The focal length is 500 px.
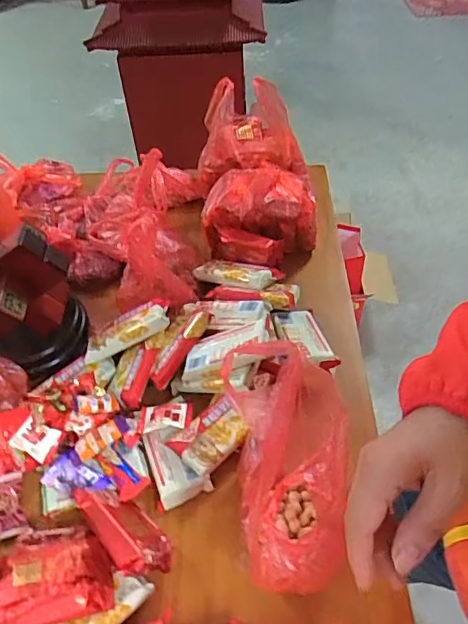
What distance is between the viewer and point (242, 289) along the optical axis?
2.629 ft

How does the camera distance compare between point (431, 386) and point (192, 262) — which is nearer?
point (431, 386)

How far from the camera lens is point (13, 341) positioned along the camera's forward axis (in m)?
0.821

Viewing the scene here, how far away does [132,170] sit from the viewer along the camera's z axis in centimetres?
104.6

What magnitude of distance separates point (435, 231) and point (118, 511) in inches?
81.48

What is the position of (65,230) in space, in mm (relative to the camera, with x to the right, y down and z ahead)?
(-300, -146, 877)

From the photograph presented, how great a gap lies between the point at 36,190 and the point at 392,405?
1.175 meters

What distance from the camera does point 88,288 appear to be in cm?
87.3

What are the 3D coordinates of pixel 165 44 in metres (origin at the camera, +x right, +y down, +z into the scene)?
(-0.199, -0.778, 1.432)

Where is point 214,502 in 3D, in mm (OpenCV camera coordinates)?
(-25, 240, 630)

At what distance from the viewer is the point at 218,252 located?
2.909 ft

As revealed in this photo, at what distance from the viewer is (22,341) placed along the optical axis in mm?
823

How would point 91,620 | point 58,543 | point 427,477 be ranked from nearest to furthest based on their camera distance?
point 427,477, point 91,620, point 58,543

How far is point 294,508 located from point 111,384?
30.8cm

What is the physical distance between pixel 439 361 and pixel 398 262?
1919 millimetres

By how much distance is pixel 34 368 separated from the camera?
725mm

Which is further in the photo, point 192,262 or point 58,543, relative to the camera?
point 192,262

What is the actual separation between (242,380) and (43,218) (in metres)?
0.511

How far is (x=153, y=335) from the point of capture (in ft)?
2.419

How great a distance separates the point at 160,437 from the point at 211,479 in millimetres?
88

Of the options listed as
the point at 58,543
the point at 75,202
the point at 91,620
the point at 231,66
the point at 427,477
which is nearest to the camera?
the point at 427,477

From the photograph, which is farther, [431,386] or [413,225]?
[413,225]

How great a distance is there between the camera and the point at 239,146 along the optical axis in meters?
0.944
